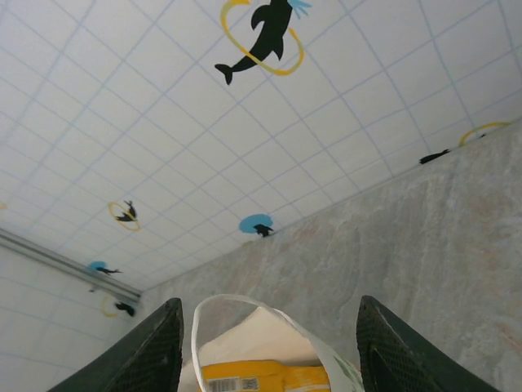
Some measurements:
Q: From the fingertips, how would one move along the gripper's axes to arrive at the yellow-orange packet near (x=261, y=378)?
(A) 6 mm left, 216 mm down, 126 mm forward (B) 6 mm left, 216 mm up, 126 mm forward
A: (A) 6 mm left, 216 mm down, 126 mm forward
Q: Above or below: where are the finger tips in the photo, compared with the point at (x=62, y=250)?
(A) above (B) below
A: (B) below
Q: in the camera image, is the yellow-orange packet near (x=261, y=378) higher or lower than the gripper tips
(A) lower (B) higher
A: (A) lower
